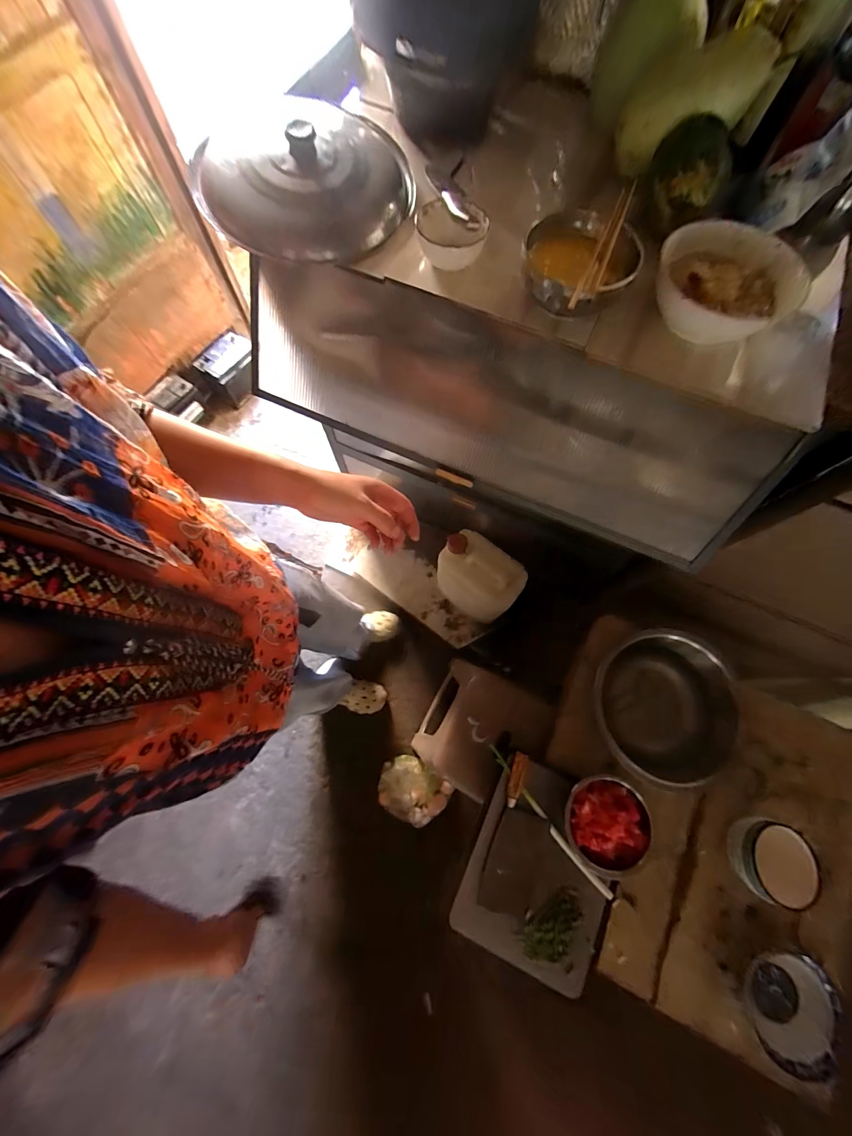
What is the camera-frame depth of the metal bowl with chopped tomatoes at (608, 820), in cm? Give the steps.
Opposite edges: (608, 777), (608, 876)
Physical span across the view: about 19.8 cm
Span in pixels = 876 - 777 = 99 px
Focal length: about 360 px
Distance from the camera = focal length * physical span / span in pixels = 360 * 19.8 / 99 = 72.0 cm
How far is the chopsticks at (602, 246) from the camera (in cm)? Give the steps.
Opposite edges: (636, 180), (572, 310)
Physical span across the view: about 18.1 cm
Span in pixels = sqrt((636 - 572)^2 + (310 - 180)^2) = 145 px
Distance from the camera = focal length * physical span / span in pixels = 360 * 18.1 / 145 = 44.9 cm
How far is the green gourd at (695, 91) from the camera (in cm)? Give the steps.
Opposite edges: (614, 136), (778, 55)
Physical span across the view: about 25.1 cm
Span in pixels = sqrt((778 - 614)^2 + (136 - 55)^2) = 183 px
Distance from the camera = focal length * physical span / span in pixels = 360 * 25.1 / 183 = 49.4 cm
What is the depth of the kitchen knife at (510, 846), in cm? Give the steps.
Opposite edges: (524, 800), (495, 912)
Physical span across the view: about 24.0 cm
Span in pixels = sqrt((524 - 495)^2 + (912 - 800)^2) = 116 px
Distance from the camera = focal length * physical span / span in pixels = 360 * 24.0 / 116 = 74.5 cm
